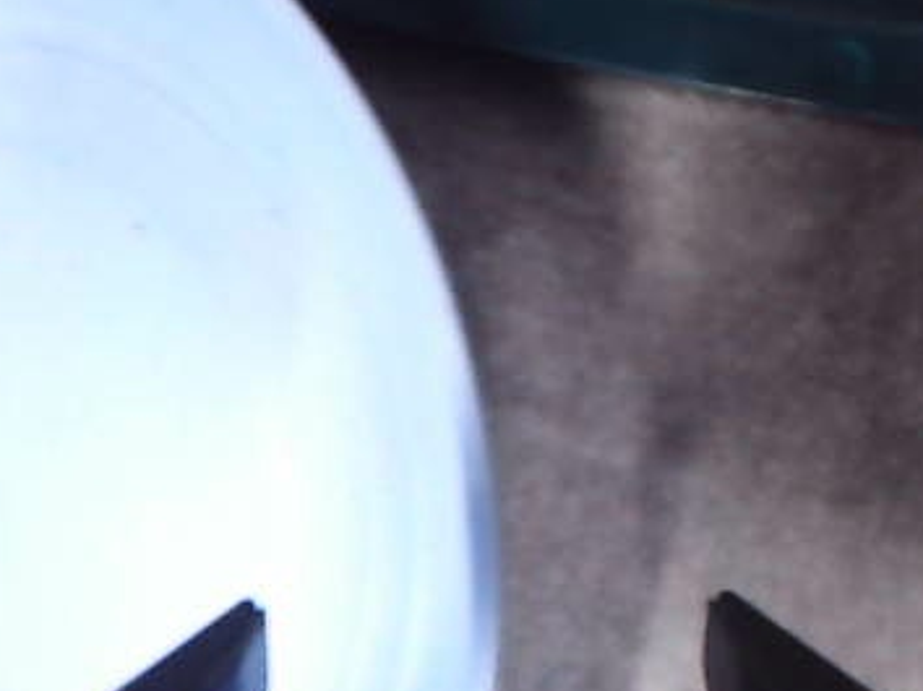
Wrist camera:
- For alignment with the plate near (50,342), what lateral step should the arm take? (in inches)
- About 3 inches to the left, I think.
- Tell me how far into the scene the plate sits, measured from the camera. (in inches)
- The plate sits about 7 inches away.
